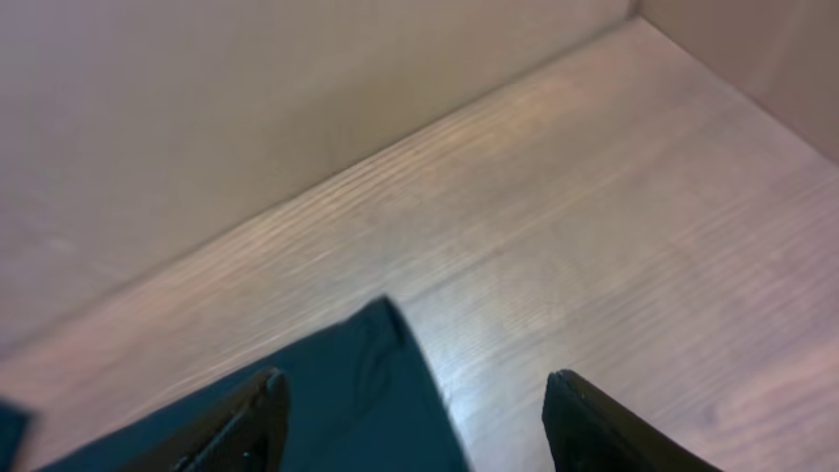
how do i move the hand so it points straight at the black cloth at <369, 418>, left/right and up/down
Measure in inches. -> left 1.6 / down 8.7
how far do I still have to push forward to be even with the black cloth at <369, 418>
Measure in inches. -> 7.5
